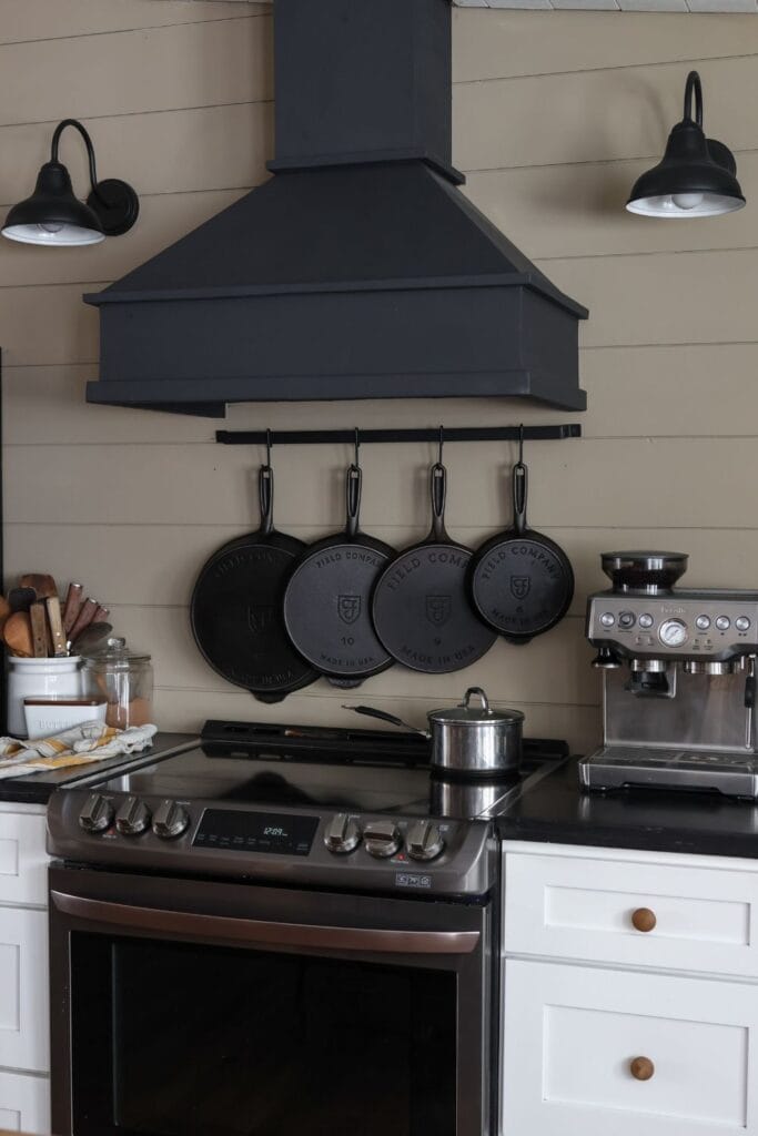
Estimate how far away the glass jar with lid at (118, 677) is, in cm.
303.7
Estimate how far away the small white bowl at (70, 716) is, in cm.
295.5
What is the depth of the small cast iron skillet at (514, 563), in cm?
287.3
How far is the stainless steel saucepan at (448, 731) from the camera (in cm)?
261.3
